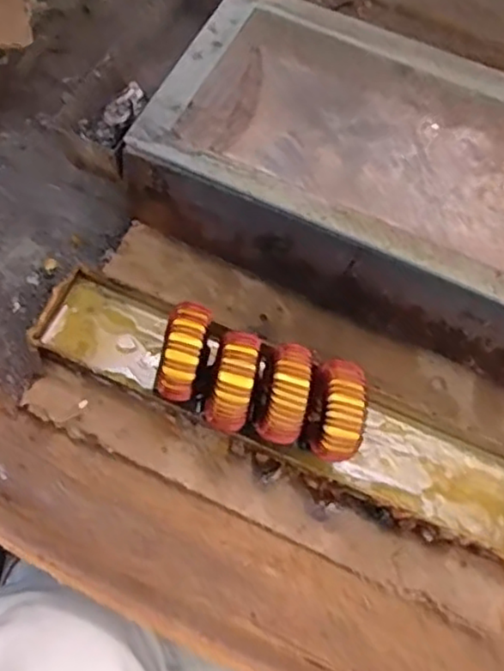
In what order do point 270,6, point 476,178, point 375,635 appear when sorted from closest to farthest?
point 375,635, point 476,178, point 270,6

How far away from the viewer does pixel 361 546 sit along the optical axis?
37.8 cm

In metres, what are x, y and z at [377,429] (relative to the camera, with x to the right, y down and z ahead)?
(0.070, 0.054, 0.409)

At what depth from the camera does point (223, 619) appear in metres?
0.357

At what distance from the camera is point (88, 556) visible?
0.365 meters

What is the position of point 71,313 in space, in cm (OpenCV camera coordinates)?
(-11.1, -1.4, 40.7)

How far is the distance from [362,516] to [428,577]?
4.4cm

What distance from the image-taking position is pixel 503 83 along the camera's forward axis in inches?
17.32

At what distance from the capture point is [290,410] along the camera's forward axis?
1.161ft

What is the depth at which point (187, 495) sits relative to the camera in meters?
0.376

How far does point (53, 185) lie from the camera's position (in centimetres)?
46.0

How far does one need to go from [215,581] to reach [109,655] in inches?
3.32

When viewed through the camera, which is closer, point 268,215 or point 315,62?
point 268,215

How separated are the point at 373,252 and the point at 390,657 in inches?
8.02

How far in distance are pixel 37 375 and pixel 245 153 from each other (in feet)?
0.575

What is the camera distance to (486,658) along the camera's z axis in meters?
0.368

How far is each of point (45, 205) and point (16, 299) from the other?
0.249 ft

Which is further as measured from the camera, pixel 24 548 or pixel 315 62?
pixel 315 62

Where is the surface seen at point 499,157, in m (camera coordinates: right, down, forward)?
(0.141, -0.104, 0.413)

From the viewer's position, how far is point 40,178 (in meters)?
0.461

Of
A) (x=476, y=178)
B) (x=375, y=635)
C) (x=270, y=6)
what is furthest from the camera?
(x=270, y=6)

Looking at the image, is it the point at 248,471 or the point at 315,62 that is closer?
the point at 248,471

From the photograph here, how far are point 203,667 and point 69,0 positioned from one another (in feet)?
1.809
